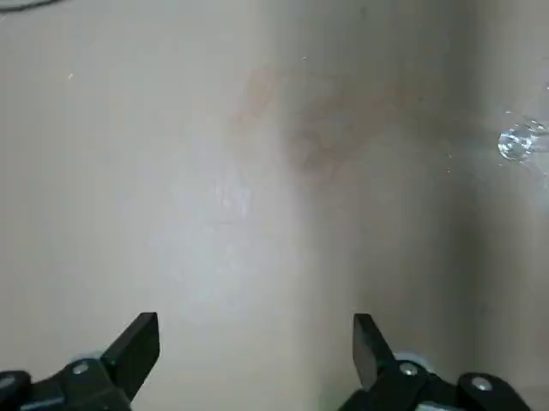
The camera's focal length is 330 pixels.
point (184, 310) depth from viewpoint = 59.0 cm.
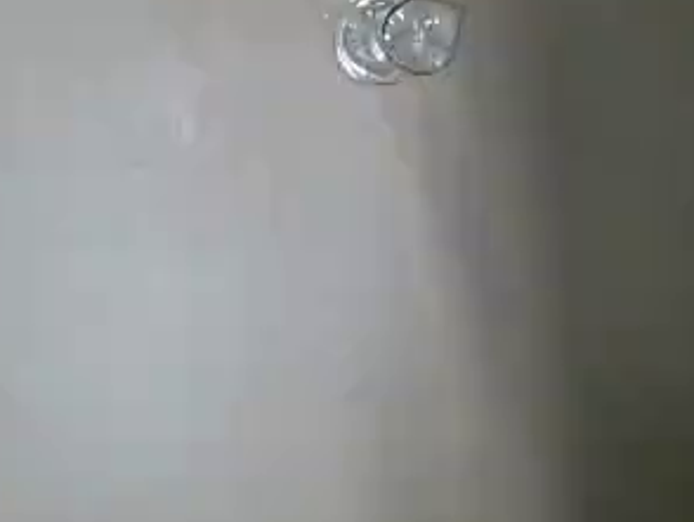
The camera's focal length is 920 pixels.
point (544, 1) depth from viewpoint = 58.4 cm.
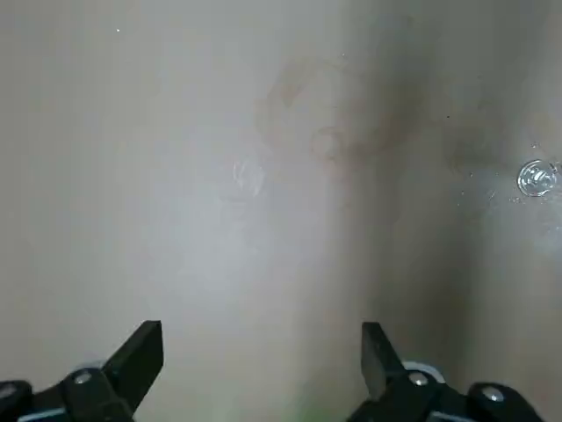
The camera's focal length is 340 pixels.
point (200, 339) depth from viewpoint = 64.7 cm.
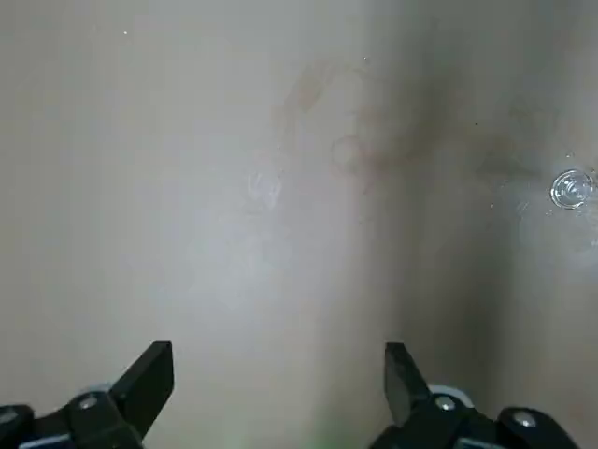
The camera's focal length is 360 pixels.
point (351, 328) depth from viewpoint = 62.0 cm.
